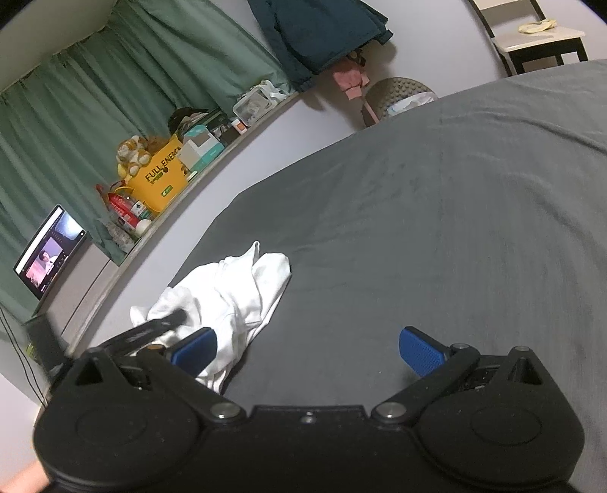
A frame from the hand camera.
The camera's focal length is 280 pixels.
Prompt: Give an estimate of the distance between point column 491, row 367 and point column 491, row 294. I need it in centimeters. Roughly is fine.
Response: roughly 12 centimeters

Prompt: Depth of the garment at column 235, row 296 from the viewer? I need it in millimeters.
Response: roughly 356 millimeters

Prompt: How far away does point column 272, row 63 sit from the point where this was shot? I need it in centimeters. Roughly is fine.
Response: roughly 118 centimeters

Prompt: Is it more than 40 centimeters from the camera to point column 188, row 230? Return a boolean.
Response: true

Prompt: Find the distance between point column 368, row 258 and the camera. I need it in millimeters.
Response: roughly 301 millimeters

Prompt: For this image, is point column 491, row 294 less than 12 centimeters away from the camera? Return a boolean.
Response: false

